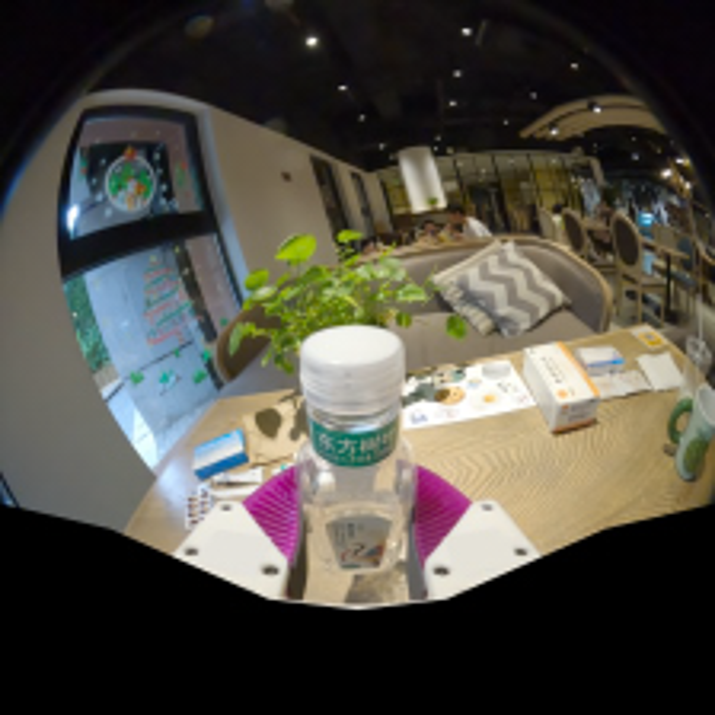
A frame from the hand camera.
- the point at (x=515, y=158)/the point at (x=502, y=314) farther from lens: the point at (x=515, y=158)
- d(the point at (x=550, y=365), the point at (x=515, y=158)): 259.3 inches
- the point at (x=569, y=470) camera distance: 9.2 inches
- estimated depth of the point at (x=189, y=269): 50.5 inches
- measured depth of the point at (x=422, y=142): 150.3 inches
